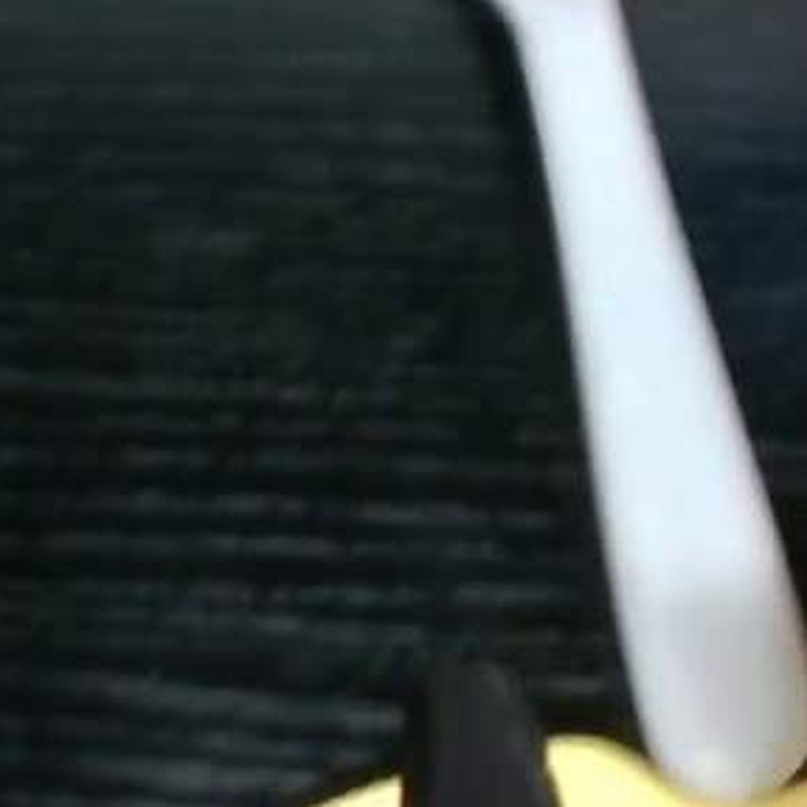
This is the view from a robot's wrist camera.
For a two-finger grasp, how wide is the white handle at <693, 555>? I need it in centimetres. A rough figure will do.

2

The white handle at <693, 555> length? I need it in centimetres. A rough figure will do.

11

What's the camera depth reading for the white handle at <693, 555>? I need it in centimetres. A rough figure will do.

22

